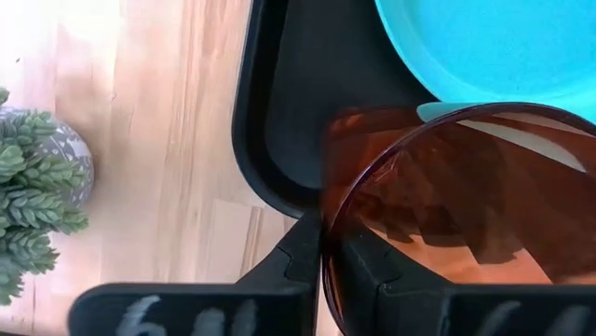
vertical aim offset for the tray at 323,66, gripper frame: up: 5.1 centimeters
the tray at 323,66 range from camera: 22.9 centimeters
